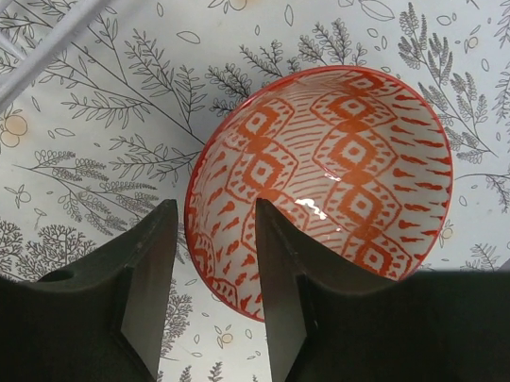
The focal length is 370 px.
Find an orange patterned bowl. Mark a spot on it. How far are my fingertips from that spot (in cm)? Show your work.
Where the fingertips would meet: at (215, 207), depth ≈ 14.9 cm
Orange patterned bowl: at (338, 143), depth ≈ 19.2 cm
Forward = object depth - fingertip depth = 19.2 - 14.9 = 4.3 cm
Right of the fingertips ≈ 6.4 cm
Down from the fingertips ≈ -2.7 cm
Distance = √(forward² + right² + down²) = √(4.3² + 6.4² + (-2.7)²) = 8.2 cm
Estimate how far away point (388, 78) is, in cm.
14.0
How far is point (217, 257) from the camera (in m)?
0.170
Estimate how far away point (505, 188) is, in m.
0.240
